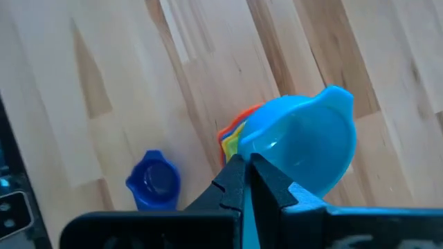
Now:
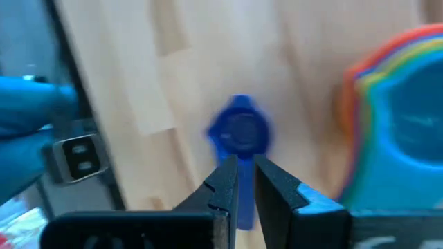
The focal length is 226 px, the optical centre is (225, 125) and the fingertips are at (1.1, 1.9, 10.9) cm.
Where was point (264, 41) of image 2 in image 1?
[172, 105]
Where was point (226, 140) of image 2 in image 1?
[145, 187]
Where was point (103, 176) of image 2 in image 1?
[31, 230]
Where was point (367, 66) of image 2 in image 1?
[229, 129]
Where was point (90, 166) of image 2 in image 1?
[15, 223]
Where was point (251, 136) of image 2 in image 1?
[165, 183]
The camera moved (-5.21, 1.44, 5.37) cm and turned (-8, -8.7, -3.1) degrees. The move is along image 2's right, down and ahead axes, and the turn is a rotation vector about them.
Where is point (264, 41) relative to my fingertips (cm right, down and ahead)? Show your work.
In image 1: (172, 105)
Lens distortion: small
With the camera's turn undone = (172, 105) rotated by (8, 8.7, 3.1) degrees = (208, 71)
Shift in x = 208 − 264 = -56 px
Pixels from centre = 208 − 225 = -17 px
Depth = (focal length × move right − pixels from centre × move ahead) ÷ shift = (226 × (-5.21) − (-17) × 5.37) ÷ (-56) = (-1177.46 − (-91.29)) ÷ (-56) = -1086.17 ÷ (-56) = 19.4 cm
Right of the camera = (x − centre x) × depth ÷ focal length = (264 − 225) × 19.4 ÷ 226 = 3.3 cm
Down from the camera = (y − centre y) × depth ÷ focal length = (41 − 125) × 19.4 ÷ 226 = -7.2 cm
Offset = (right, down, depth) − fingertips = (3.3, -7.2, 19.4) − (1.1, 1.9, 10.9) = (2.2, -9.1, 8.5) cm
Would closing now pinch that exact spot? no
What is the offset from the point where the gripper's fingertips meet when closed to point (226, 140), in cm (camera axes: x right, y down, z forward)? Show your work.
In image 1: (145, 187)
Lens distortion: small
With the camera's turn undone = (145, 187) rotated by (8, 8.7, 3.1) degrees = (181, 149)
Shift in x = 181 − 226 = -45 px
Pixels from centre = 181 − 225 = -44 px
Depth = (focal length × move right − pixels from centre × move ahead) ÷ shift = (226 × (-5.21) − (-44) × 5.37) ÷ (-45) = (-1177.46 − (-236.28)) ÷ (-45) = -941.18 ÷ (-45) = 20.9 cm
Right of the camera = (x − centre x) × depth ÷ focal length = (226 − 225) × 20.9 ÷ 226 = 0.1 cm
Down from the camera = (y − centre y) × depth ÷ focal length = (140 − 125) × 20.9 ÷ 226 = 1.4 cm
Offset = (right, down, depth) − fingertips = (0.1, 1.4, 20.9) − (1.1, 1.9, 10.9) = (-1.0, -0.5, 10.0) cm
Would closing now pinch that exact spot? no
